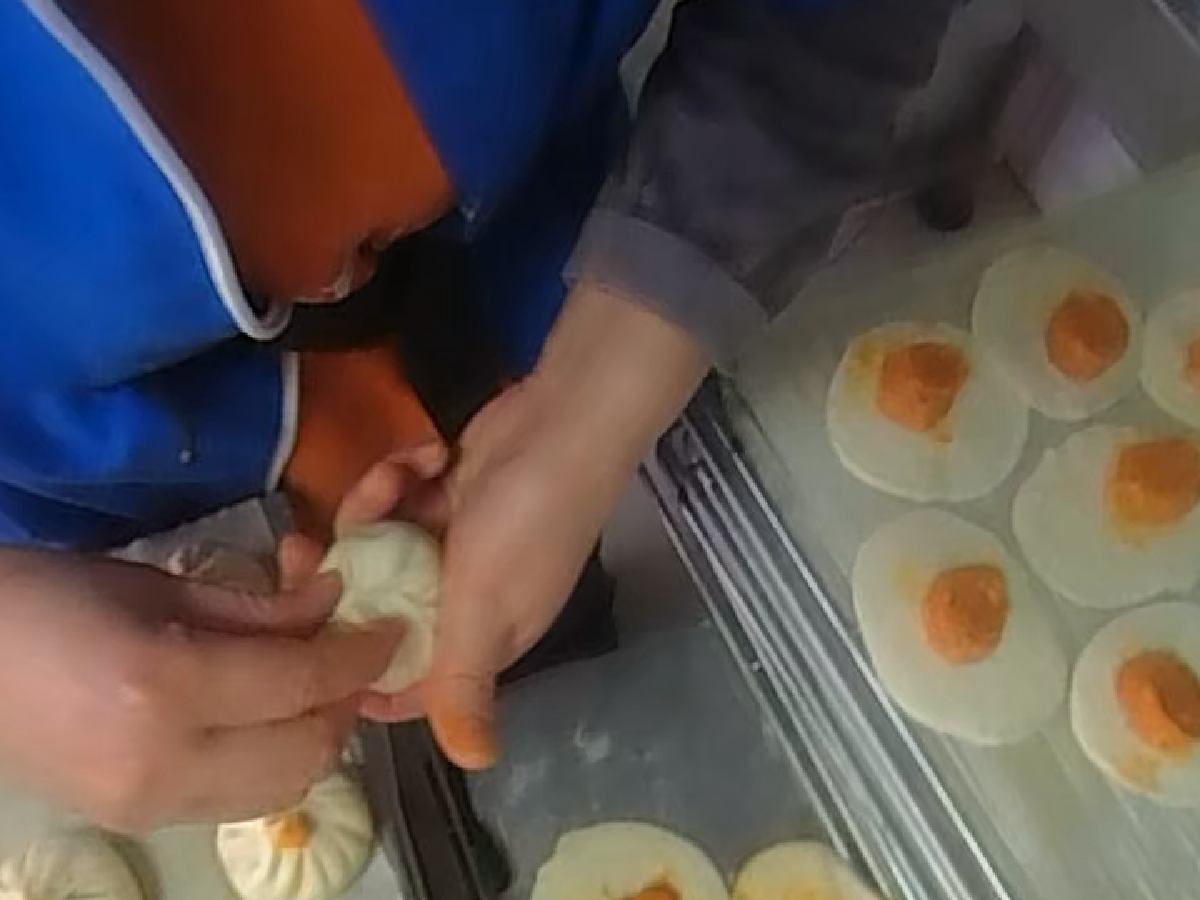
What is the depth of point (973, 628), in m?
0.519
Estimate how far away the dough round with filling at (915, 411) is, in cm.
57.9
